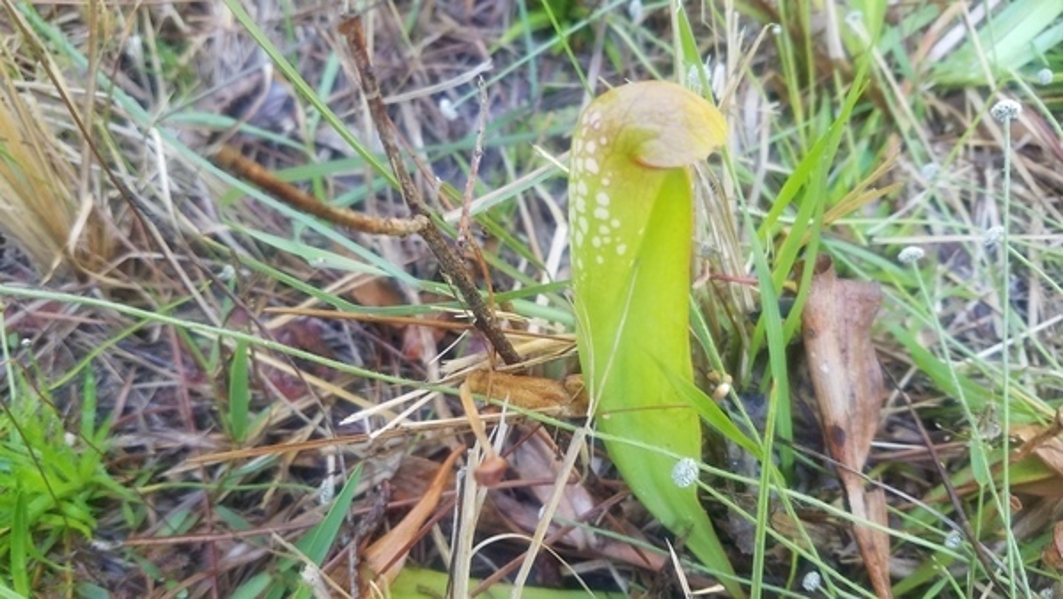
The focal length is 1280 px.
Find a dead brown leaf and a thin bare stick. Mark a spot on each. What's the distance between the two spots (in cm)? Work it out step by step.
Dead brown leaf: pixel (397, 537), depth ≈ 42.7 cm
Thin bare stick: pixel (415, 197), depth ≈ 33.9 cm
Gap in the image plane ≈ 10.7 cm
Depth gap = 42.7 − 33.9 = 8.8 cm
Total distance = √(gap in the image plane² + depth gap²) = √(10.7² + 8.8²) = 13.9 cm
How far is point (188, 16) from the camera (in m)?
0.560
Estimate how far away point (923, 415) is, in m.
0.464
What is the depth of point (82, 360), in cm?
47.2
